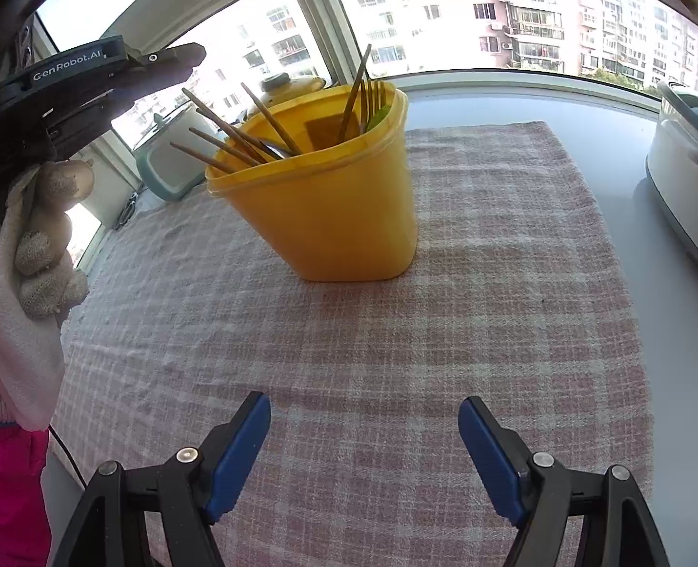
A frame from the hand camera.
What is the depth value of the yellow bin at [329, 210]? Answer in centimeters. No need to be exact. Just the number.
19

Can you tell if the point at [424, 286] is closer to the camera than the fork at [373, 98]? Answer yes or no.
No.

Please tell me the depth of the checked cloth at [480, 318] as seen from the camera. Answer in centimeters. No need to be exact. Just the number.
22

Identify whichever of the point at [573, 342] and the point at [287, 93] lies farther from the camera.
point at [287, 93]

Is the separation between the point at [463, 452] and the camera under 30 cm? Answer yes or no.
Yes.

